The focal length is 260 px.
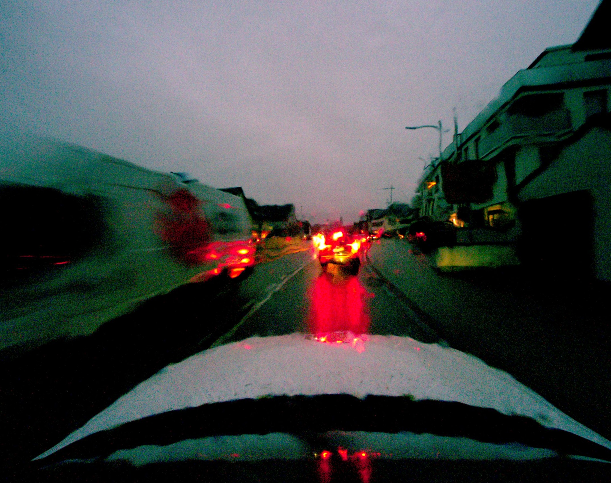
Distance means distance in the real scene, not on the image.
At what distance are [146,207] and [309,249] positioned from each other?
8.27 m

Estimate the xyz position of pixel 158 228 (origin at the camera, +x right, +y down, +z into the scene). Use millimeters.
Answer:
(-2002, -186, 3786)

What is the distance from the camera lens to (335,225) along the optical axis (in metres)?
11.4

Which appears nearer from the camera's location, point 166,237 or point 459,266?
point 166,237

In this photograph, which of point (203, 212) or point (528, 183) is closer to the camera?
point (203, 212)

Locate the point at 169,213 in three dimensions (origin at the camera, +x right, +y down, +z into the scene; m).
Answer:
(-2.02, -0.42, 4.10)

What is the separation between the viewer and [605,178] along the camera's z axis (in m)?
5.68

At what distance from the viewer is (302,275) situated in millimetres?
10143

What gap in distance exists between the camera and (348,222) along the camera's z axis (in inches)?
441

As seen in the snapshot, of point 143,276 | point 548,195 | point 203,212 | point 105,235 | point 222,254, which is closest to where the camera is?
point 105,235

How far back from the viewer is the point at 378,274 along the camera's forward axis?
9962 millimetres

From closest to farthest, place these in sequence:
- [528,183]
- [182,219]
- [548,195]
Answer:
[182,219] < [548,195] < [528,183]

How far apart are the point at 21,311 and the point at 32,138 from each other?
197 centimetres

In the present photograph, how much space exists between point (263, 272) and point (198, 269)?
655 centimetres

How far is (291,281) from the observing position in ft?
28.5

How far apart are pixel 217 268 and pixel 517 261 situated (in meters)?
9.69

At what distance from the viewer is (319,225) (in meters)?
11.4

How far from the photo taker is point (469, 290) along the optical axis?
20.2ft

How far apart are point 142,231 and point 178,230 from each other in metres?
0.75

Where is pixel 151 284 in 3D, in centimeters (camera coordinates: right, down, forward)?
(-195, 54, 355)

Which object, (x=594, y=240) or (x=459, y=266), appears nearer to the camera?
(x=594, y=240)

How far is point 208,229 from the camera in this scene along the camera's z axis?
525 cm

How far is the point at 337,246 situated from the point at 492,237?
11434 millimetres
